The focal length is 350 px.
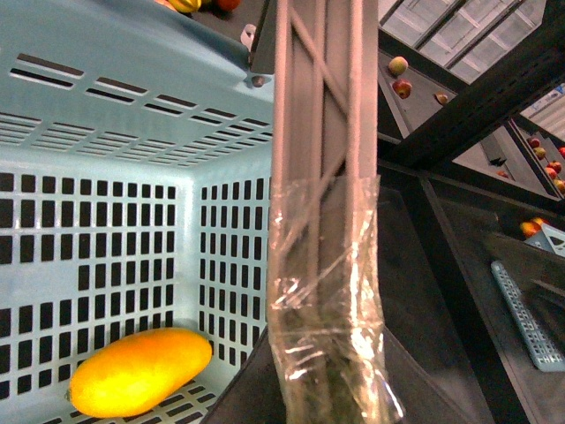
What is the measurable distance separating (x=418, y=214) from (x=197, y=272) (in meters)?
0.750

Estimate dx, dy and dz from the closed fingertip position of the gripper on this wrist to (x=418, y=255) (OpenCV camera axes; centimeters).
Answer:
(34.0, 7.9, 79.8)

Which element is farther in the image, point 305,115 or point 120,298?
point 120,298

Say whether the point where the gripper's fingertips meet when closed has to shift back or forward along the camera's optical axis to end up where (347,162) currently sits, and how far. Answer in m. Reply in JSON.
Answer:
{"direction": "back", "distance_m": 0.034}

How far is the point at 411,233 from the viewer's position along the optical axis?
93.4cm

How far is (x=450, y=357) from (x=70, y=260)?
2.536 feet

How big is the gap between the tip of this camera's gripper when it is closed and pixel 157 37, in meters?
0.108

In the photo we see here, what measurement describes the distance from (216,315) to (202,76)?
0.797 feet

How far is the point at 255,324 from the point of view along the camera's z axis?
0.996 feet

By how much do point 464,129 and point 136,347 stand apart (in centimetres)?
91.3

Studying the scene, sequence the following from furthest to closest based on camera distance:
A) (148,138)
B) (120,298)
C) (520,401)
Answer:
1. (520,401)
2. (120,298)
3. (148,138)

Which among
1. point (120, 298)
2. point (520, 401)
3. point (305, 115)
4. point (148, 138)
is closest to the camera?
point (305, 115)

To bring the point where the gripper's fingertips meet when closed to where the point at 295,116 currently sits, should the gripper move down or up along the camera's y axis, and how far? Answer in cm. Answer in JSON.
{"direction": "up", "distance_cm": 4.2}

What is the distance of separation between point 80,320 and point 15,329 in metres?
0.044

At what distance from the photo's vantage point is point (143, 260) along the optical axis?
32.7 cm

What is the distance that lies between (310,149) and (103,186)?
28.4 centimetres

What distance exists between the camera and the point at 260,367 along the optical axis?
2.69 inches

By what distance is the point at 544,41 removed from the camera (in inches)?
27.13

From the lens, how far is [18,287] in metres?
0.266

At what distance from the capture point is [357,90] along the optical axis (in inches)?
2.66

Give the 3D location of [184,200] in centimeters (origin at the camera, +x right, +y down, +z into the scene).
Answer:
(-9.8, -1.6, 35.2)

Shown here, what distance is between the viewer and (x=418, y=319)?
77.4 centimetres

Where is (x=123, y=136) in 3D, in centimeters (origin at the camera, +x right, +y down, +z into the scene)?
(-10.8, -5.4, 23.7)

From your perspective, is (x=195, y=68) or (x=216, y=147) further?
(x=216, y=147)

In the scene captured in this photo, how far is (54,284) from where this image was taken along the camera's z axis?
282mm

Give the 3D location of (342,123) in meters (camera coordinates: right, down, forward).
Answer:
(0.012, -0.018, 0.069)

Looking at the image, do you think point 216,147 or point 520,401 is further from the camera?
point 520,401
